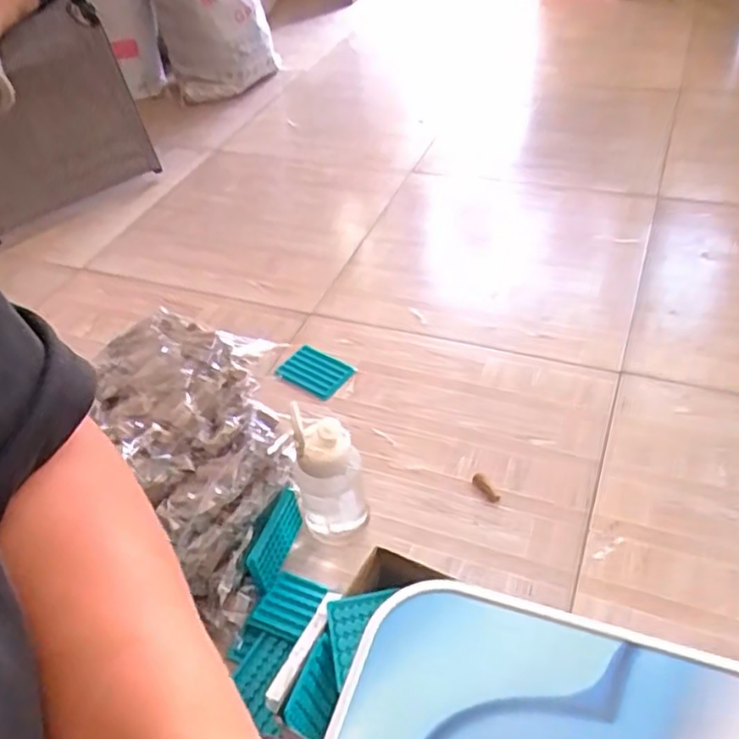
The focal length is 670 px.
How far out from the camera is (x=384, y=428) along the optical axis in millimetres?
1102

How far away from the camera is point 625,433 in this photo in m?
1.054

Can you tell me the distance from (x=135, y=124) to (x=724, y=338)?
1.466m

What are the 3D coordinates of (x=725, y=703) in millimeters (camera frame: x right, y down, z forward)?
(156, 146, 294)

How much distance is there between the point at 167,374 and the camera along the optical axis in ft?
2.743

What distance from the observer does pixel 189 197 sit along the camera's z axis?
1.718m

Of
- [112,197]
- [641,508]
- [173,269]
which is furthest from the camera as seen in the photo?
[112,197]

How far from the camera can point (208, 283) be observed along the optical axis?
1.453 meters

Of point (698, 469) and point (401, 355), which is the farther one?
point (401, 355)

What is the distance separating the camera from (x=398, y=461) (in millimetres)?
1058

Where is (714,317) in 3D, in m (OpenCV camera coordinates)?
(0.637, -0.096, 1.238)

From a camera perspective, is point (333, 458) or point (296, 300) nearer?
point (333, 458)

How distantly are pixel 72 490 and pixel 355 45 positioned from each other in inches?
88.16

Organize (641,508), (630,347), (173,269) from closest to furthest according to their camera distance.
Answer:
(641,508) < (630,347) < (173,269)

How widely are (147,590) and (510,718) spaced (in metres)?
0.167

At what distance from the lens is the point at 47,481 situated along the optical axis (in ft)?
0.917

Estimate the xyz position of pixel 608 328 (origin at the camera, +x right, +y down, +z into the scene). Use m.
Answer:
(0.428, -0.074, 1.205)

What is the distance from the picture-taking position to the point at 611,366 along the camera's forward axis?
3.783 ft

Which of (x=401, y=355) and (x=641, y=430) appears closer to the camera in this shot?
(x=641, y=430)

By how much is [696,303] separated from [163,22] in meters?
1.846

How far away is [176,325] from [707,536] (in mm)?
778

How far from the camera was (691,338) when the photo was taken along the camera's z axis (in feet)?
3.949

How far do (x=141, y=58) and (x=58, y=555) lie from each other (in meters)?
2.440
